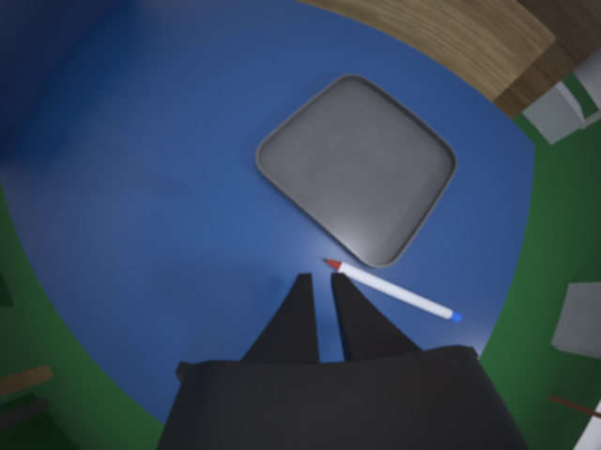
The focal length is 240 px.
- camera depth of the tray at (360, 168): 20.3 centimeters
- the pen at (393, 290) depth estimate: 17.9 centimeters
- the spot at pixel (276, 289)-the spot at pixel (277, 41) closer to camera: The spot at pixel (276, 289)
- the spot at pixel (337, 7) camera range: 46.1 centimeters
- nearer to lens (the spot at pixel (402, 3) / the spot at pixel (196, 38)): The spot at pixel (196, 38)
- depth of the spot at pixel (256, 175): 20.3 centimeters
- the spot at pixel (442, 178) camera depth: 20.4 centimeters
